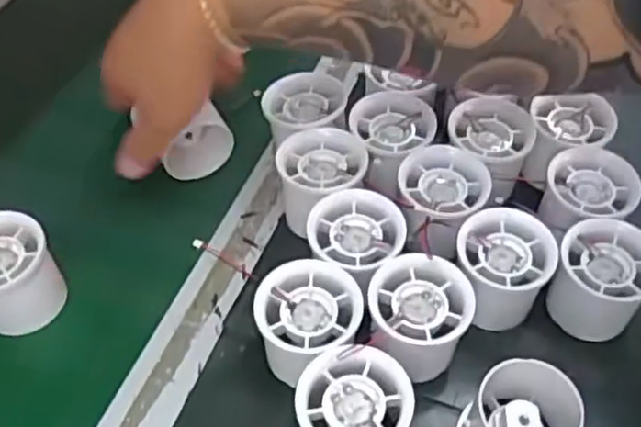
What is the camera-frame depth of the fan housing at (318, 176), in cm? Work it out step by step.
Edges: (303, 130), (303, 238)
True span across the line of sight ≈ 7.0 cm
Apparent span = 238 - 130 = 108 px
Focal length ≈ 690 px
Distance from the camera = focal length * true span / apparent span = 690 * 7.0 / 108 = 44.7 cm
